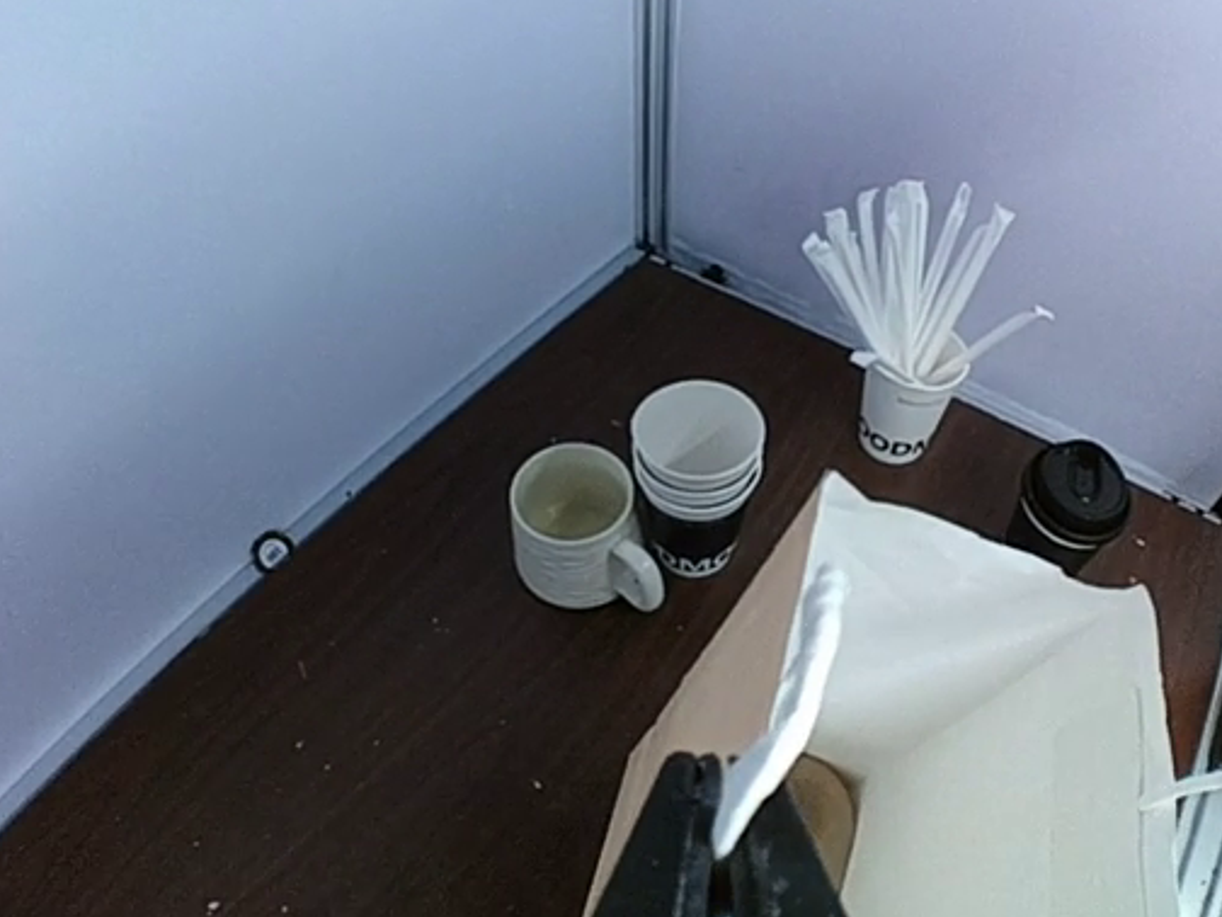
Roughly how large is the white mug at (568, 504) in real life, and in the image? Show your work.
True size ≈ 12.3 cm
Edge pixels: (552, 447), (598, 605)
Apparent size = √((598 - 552)² + (605 - 447)²) = 165 px
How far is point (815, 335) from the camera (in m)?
0.833
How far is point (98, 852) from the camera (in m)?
0.400
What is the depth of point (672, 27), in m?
0.782
